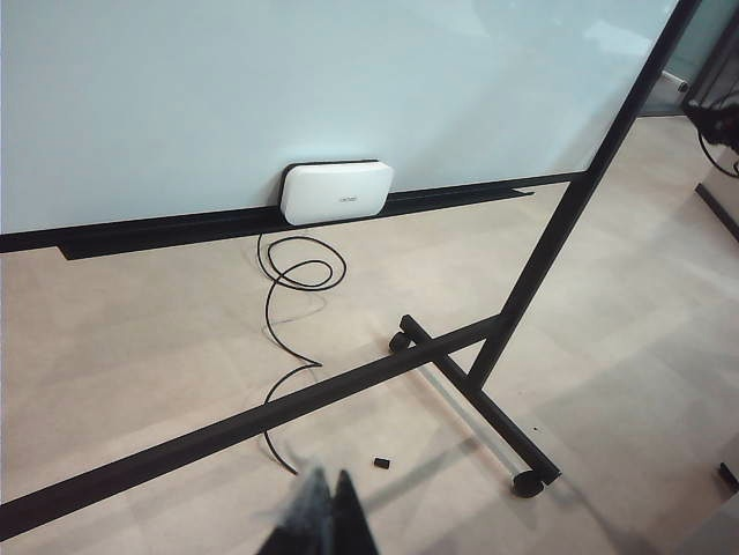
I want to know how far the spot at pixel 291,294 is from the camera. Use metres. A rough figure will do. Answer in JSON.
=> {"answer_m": 1.52}
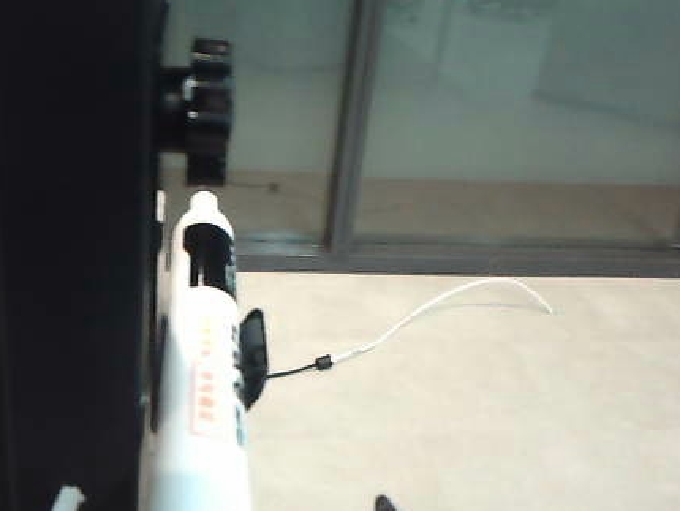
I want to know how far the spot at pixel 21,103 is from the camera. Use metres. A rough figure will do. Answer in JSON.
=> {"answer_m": 0.09}
